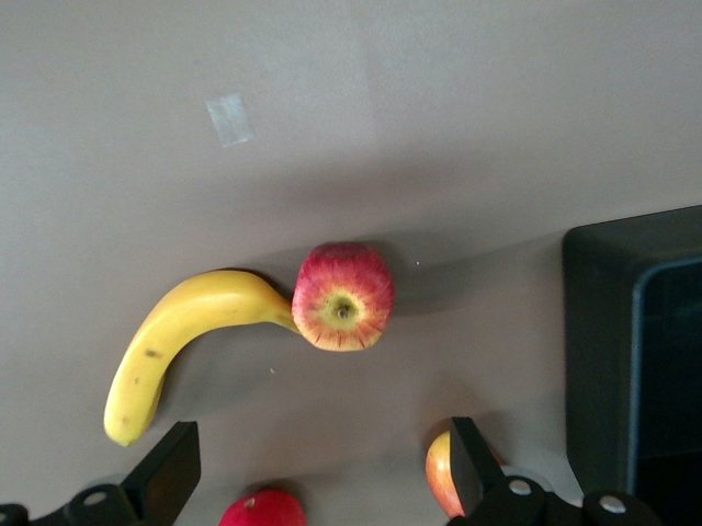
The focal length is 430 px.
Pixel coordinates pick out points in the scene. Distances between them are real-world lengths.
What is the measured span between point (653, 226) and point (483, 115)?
0.129m

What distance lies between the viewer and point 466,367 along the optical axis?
1.119 feet

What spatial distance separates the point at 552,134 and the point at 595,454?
0.737 feet

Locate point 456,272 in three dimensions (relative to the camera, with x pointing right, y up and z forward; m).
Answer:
(0.076, -0.003, 0.315)

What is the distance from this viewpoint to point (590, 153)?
28.7 centimetres

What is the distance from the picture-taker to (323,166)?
0.289 m

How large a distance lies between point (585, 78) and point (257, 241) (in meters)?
0.244

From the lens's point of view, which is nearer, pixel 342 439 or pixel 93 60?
pixel 93 60

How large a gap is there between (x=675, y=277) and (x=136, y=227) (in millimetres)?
398

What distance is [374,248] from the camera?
12.13 inches

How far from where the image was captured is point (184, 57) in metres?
0.267

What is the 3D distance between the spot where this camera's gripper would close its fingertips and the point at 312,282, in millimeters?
105

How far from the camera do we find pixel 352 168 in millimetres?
289

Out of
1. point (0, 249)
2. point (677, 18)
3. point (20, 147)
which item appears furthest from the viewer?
point (0, 249)

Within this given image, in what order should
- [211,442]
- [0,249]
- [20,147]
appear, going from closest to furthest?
[20,147] < [0,249] < [211,442]

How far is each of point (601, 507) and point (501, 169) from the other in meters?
0.235

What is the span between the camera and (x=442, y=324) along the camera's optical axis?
32.9 centimetres

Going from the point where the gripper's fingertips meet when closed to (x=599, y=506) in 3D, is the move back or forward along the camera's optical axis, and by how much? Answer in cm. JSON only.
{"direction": "back", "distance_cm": 6.9}

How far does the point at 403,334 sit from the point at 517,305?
3.54 inches

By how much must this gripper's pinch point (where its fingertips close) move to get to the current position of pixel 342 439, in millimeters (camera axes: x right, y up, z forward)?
(0, -86, 199)

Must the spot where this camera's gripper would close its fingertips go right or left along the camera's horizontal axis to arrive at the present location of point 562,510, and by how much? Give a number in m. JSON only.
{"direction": "right", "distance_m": 0.061}

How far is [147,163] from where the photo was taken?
28.8 centimetres

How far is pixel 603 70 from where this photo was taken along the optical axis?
0.885ft

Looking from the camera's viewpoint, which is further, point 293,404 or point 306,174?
point 293,404

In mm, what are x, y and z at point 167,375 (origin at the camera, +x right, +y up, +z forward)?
(-152, -87, 343)

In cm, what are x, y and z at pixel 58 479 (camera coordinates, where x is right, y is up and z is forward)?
(-26.5, -19.0, 37.7)

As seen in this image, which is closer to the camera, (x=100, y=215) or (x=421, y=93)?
(x=421, y=93)
